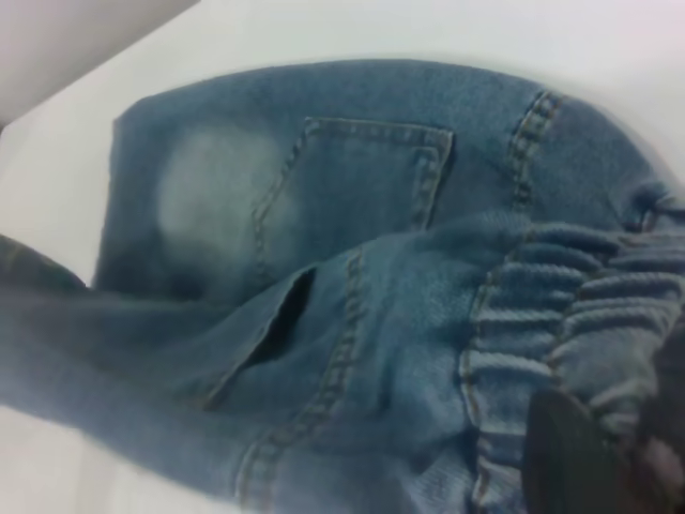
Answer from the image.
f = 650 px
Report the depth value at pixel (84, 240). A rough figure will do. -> 0.64 m
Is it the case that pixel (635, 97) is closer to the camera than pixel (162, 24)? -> Yes
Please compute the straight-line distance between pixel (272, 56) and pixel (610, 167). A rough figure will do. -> 0.28 m
